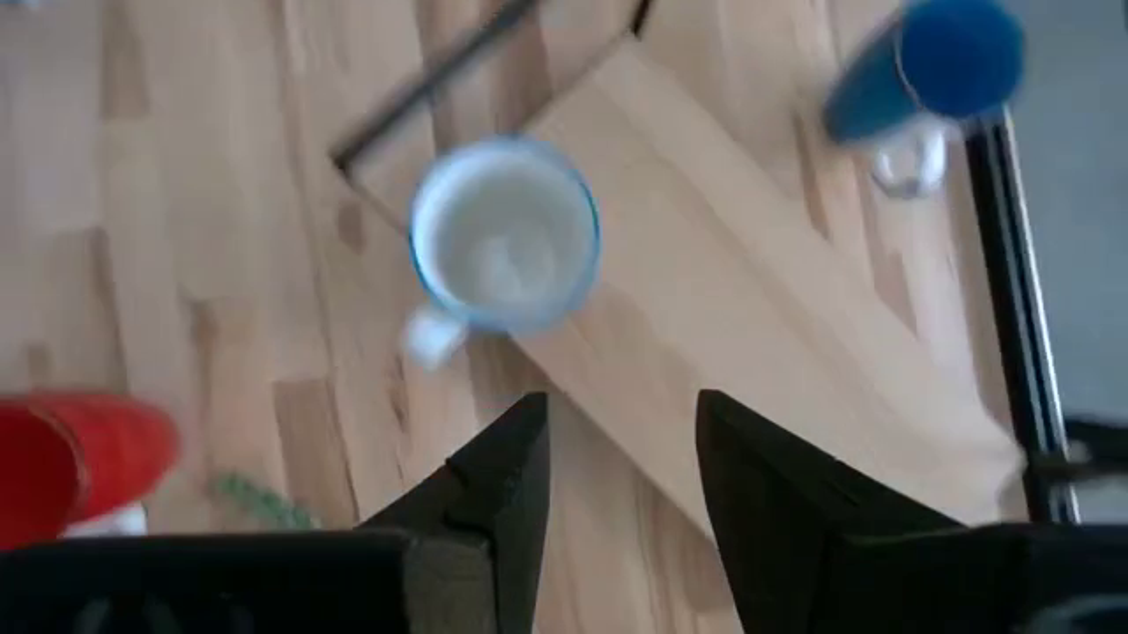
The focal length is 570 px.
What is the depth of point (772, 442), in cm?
8.1
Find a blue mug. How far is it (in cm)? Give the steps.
Pixel: (935, 76)
Edge pixels: (871, 41), (968, 119)
Apparent size = sqrt((968 - 871)^2 + (119 - 41)^2) = 124 px
Real size ≈ 7.6 cm
Distance = focal length * real size / apparent size = 570 * 7.6 / 124 = 34.9 cm
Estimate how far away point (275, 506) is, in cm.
37.6
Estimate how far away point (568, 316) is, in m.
0.365
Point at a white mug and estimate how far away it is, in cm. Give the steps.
Pixel: (503, 231)
Edge pixels: (456, 152), (520, 331)
Apparent size = sqrt((520 - 456)^2 + (331 - 152)^2) = 190 px
Real size ≈ 8.6 cm
Distance = focal length * real size / apparent size = 570 * 8.6 / 190 = 25.8 cm
